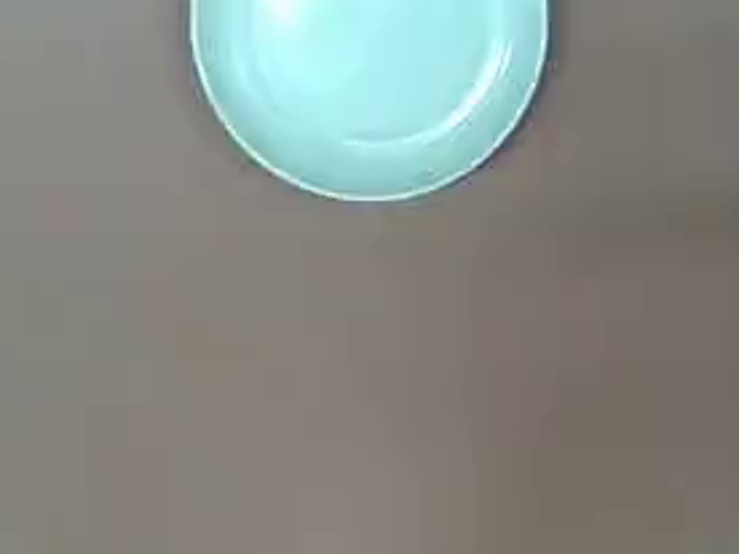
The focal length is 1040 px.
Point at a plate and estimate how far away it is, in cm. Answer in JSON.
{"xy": [368, 17], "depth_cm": 59.7}
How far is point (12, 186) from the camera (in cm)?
64.1
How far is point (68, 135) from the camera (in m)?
0.63
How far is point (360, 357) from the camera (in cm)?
65.8
